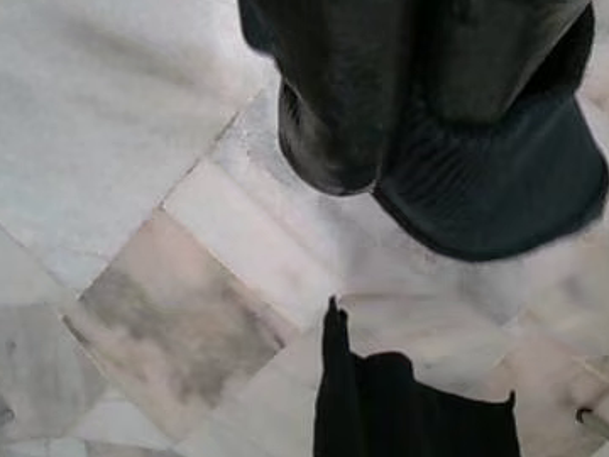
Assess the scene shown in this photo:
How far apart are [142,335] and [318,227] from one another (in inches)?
13.81

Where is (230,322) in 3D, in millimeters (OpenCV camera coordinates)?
(-112, 146, 1086)

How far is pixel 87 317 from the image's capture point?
1.104 metres

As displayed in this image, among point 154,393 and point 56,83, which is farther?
point 154,393

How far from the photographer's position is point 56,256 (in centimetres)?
104.4

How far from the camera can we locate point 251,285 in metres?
1.044

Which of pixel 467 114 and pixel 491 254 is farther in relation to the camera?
pixel 491 254

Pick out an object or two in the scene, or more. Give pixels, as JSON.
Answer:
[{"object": "dark cloth", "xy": [494, 178]}]

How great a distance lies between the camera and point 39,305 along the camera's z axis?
43.23 inches

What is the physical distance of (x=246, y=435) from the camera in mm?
1235

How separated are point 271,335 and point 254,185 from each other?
269 mm

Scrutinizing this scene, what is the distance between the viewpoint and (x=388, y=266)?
3.289ft

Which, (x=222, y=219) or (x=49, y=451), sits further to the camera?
(x=49, y=451)

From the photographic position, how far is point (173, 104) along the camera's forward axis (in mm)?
905

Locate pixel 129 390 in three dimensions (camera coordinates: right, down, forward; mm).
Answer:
(-291, 272, 1189)

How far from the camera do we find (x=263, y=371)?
1.141 m

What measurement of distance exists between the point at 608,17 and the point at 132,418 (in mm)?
986

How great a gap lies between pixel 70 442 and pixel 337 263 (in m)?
0.628
